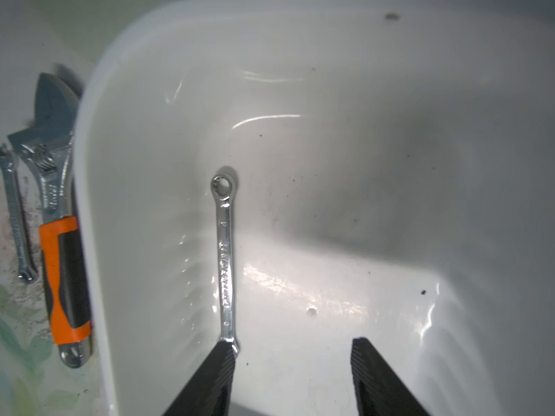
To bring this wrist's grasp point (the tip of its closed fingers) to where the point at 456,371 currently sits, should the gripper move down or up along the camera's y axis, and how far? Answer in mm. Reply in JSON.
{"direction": "down", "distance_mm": 36}

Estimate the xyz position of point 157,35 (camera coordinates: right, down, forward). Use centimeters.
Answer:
(-3.4, -4.5, 6.9)

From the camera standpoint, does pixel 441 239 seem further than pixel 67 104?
No

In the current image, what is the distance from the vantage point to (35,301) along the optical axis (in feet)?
0.675

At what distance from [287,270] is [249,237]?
2.9cm

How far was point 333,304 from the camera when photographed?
0.139m

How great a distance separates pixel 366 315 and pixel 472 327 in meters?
0.057

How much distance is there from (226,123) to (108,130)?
6.0 centimetres

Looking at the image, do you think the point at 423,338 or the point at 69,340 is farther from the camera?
the point at 69,340

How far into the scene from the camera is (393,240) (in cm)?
12.4

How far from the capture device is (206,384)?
69mm

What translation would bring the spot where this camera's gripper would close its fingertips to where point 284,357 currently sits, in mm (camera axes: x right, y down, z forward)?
(1, 40, 60)

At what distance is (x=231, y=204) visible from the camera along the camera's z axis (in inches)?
5.65

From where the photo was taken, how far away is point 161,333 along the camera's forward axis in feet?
0.439

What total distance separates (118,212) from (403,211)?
13.4 centimetres

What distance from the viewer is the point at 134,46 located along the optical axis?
69 mm

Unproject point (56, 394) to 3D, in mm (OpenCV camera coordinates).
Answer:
(-209, 165, 224)

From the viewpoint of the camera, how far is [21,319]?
0.705 ft

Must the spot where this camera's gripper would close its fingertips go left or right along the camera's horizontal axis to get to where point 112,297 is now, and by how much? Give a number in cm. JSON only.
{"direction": "left", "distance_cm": 7.6}

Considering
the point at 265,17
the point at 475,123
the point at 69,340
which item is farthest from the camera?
the point at 69,340

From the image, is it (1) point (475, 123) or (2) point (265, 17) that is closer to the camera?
(2) point (265, 17)

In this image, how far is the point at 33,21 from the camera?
0.154 meters

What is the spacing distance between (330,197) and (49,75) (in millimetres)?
180

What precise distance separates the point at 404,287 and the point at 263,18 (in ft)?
0.439

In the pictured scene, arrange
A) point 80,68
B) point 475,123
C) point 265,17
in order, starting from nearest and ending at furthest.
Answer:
point 265,17
point 475,123
point 80,68

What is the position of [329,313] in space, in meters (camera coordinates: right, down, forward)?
(0.032, 0.060, 0.141)

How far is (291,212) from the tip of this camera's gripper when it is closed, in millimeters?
64
